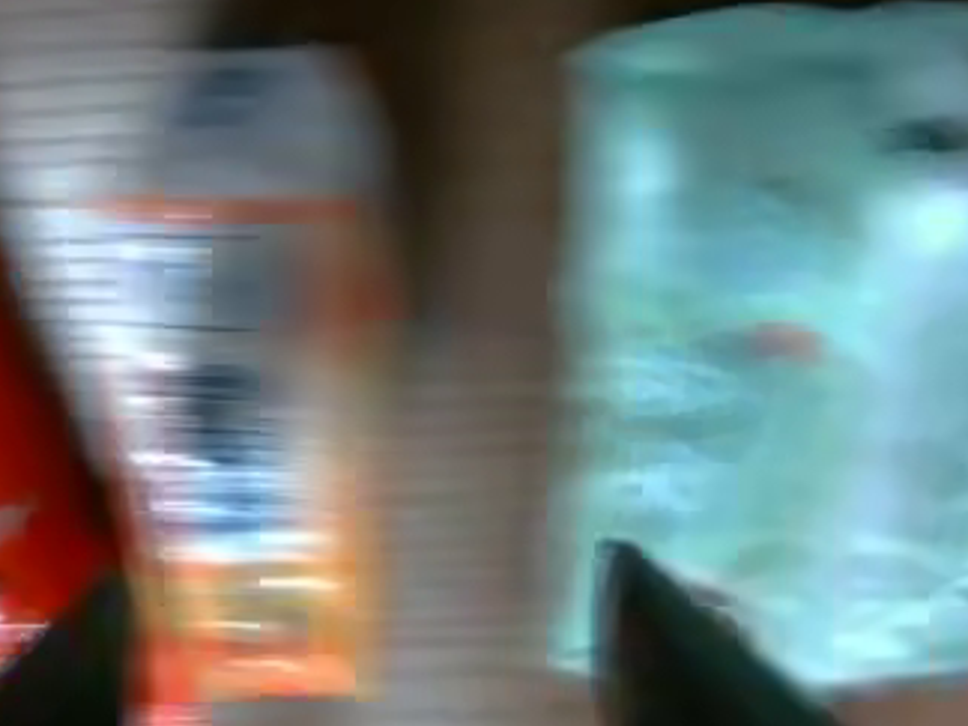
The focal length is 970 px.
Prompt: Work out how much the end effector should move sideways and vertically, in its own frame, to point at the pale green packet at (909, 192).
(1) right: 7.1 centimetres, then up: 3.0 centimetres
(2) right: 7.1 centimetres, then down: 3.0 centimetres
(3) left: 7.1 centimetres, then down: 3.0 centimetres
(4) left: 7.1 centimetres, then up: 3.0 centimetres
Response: 1

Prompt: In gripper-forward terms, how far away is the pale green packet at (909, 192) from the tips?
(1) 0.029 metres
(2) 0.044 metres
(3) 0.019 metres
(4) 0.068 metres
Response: 2

